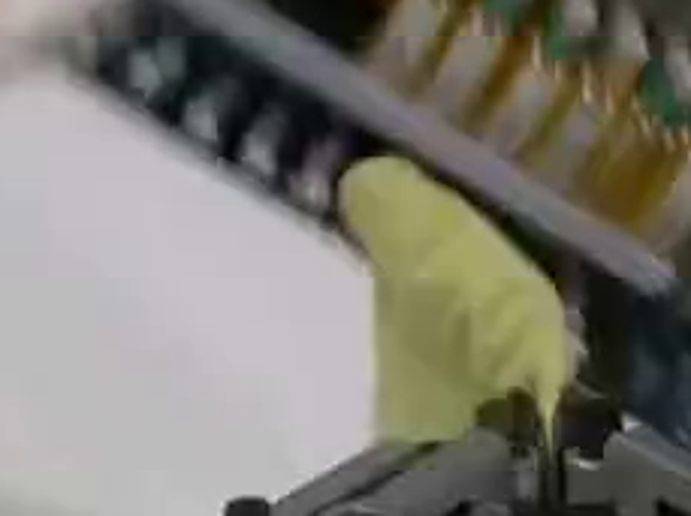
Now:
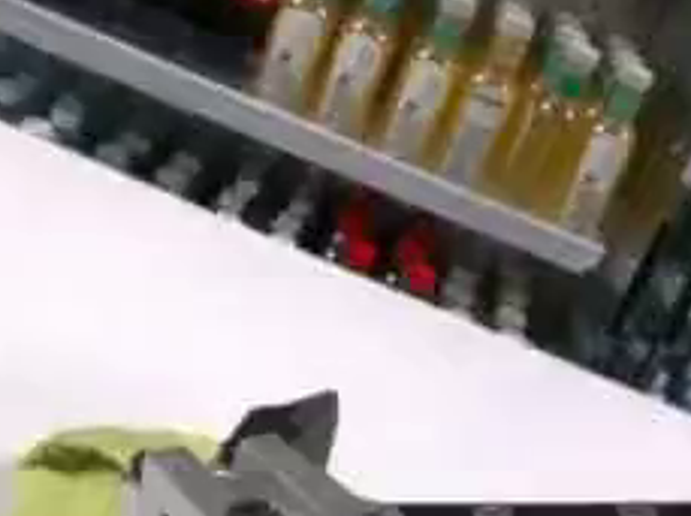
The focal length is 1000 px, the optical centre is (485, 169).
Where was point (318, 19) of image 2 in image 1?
[437, 8]
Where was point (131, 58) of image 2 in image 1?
[250, 21]
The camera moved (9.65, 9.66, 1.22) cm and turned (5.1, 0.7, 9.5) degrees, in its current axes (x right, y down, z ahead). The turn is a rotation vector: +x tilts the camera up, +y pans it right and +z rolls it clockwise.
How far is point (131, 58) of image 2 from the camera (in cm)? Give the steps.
Same point in image 1: (250, 21)
Lens distortion: small
With the camera's turn undone = (250, 21) rotated by (-5.1, -0.7, -9.5) degrees = (225, 152)
Parallax in x = 225 - 131 = 94 px
Pixels from centre = 225 - 485 = -260 px
Depth = (focal length * move right - pixels from centre * move ahead) / parallax = (1000 * 9.65 - (-260) * 1.22) / 94 = (9650 - (-317.2)) / 94 = 9967.2 / 94 = 106.0 cm
